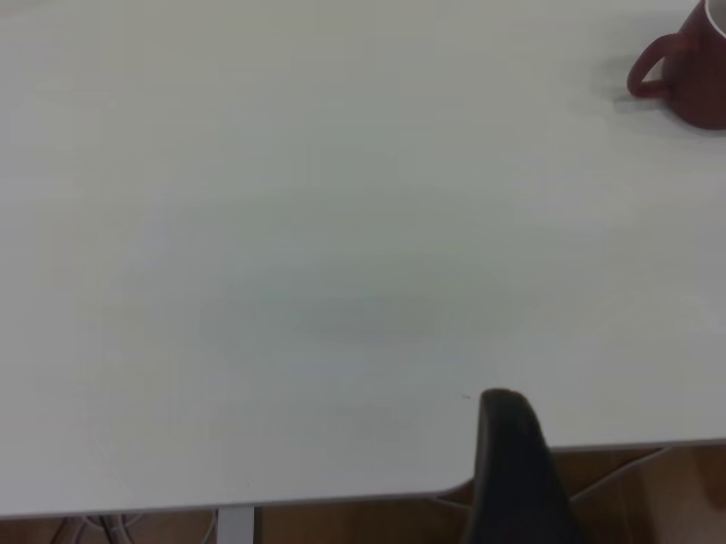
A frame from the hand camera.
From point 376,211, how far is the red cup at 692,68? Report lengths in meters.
Roughly 0.236 m in a straight line.
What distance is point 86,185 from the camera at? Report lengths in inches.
I'd say 19.9 in.
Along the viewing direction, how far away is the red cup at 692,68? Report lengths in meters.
I'd say 0.477 m.
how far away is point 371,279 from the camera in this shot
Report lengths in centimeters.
I'd say 47.6 cm.
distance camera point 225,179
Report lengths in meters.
0.508 m.
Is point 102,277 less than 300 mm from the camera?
No.
